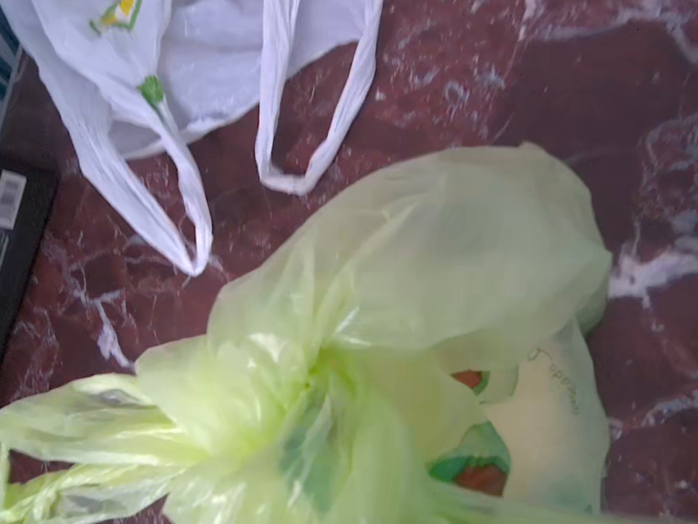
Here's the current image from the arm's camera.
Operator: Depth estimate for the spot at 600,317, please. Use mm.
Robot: Close to 238 mm.
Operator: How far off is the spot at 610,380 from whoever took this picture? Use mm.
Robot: That's 234 mm.
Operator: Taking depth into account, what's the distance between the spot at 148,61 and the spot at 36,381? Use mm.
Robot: The distance is about 274 mm.
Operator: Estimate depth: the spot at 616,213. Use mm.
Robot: 245 mm.
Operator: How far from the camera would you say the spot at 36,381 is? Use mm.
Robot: It's about 399 mm away.
